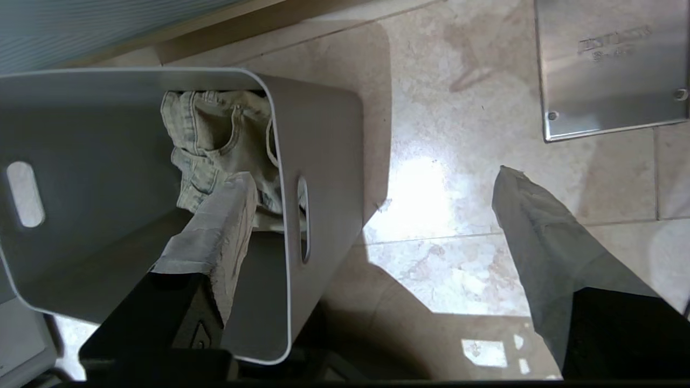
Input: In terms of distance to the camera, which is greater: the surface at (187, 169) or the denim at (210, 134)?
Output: the surface at (187, 169)
